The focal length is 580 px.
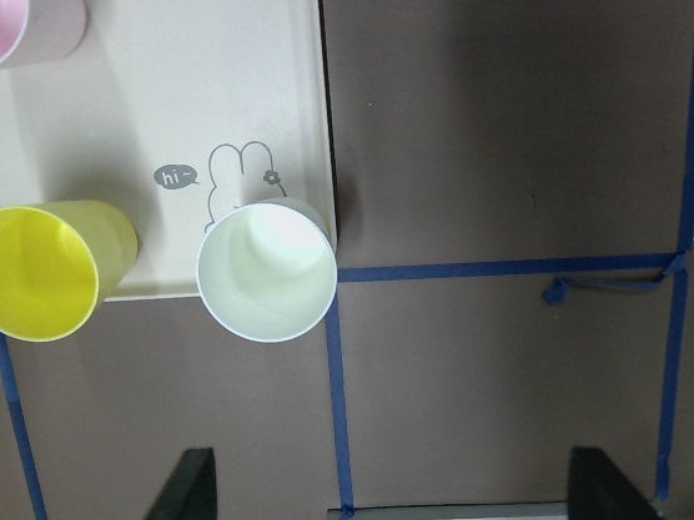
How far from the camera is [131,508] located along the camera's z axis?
0.46m

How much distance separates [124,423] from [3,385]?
0.301ft

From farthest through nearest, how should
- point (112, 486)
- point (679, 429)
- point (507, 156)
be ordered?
point (112, 486), point (679, 429), point (507, 156)

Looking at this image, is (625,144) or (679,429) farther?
(679,429)

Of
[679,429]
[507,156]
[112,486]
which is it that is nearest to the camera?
[507,156]

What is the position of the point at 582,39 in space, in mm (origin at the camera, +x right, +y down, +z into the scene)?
(144, -136, 352)

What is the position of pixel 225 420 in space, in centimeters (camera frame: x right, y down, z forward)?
(-9.1, 12.0, 43.4)

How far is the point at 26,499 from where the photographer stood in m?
0.46

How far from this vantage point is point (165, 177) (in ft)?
1.25

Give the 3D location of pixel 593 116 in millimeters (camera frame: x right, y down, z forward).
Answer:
(156, -91, 364)

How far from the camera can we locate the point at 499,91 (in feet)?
1.19

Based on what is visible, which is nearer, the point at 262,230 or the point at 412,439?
the point at 262,230

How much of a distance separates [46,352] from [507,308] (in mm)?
332

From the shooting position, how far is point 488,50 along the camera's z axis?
35.5cm

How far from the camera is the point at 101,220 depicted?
1.137 feet

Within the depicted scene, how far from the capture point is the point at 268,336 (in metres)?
0.32

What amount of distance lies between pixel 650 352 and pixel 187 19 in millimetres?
382

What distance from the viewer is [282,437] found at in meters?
0.44

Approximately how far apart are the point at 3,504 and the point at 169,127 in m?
0.33

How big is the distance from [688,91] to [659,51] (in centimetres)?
3.2

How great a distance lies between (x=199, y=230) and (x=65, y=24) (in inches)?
5.65

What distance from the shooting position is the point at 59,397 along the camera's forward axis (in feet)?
1.42
